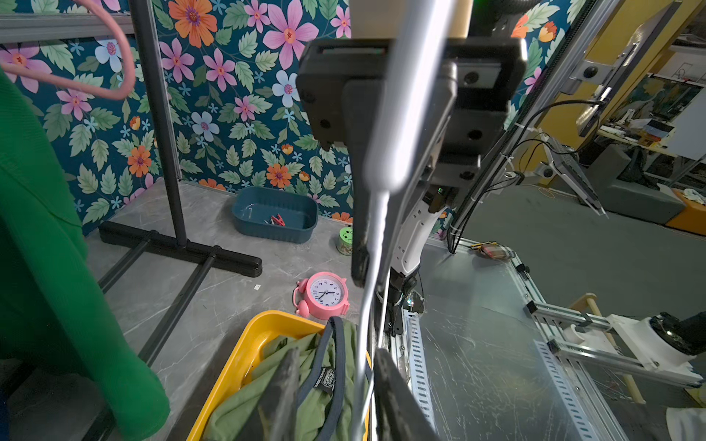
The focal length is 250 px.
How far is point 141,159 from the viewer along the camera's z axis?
75.8cm

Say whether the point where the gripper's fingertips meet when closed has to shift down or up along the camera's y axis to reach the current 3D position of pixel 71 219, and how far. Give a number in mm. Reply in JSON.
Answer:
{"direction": "up", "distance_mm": 53}

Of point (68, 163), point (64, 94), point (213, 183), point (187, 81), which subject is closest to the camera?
point (64, 94)

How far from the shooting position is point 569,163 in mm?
709

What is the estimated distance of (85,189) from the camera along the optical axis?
608mm

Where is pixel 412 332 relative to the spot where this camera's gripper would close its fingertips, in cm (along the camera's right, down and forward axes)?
(18.1, 21.2, 53.0)

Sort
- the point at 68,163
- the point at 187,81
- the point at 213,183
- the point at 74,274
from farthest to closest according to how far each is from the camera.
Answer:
the point at 213,183
the point at 187,81
the point at 68,163
the point at 74,274

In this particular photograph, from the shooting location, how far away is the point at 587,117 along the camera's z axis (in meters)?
0.53

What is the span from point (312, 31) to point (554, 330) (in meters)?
1.06

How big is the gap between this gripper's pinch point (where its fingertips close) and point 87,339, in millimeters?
266

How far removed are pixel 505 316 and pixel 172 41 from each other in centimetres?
120.1

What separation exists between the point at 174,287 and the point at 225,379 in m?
0.27

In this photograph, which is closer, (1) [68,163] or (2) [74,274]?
(2) [74,274]

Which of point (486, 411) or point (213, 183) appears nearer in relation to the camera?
point (486, 411)

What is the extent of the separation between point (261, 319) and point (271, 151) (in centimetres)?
53.6

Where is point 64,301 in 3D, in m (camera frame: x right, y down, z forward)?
(-0.219, 0.059, 0.195)

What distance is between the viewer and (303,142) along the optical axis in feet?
2.65

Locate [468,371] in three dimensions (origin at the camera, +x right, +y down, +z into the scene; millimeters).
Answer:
(303, 332, 584)

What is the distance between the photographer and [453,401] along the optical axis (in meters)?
0.53

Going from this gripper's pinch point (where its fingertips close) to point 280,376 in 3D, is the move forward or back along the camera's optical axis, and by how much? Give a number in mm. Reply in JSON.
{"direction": "back", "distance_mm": 19}

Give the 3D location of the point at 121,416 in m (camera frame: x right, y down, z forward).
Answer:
(-0.266, 0.221, 0.298)

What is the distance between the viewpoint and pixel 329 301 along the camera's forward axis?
603mm

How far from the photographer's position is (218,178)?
0.91 m

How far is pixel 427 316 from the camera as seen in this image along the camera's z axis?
0.67 metres

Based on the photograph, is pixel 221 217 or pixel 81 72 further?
pixel 221 217

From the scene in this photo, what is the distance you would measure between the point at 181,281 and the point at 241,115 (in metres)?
0.49

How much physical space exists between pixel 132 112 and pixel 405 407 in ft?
3.05
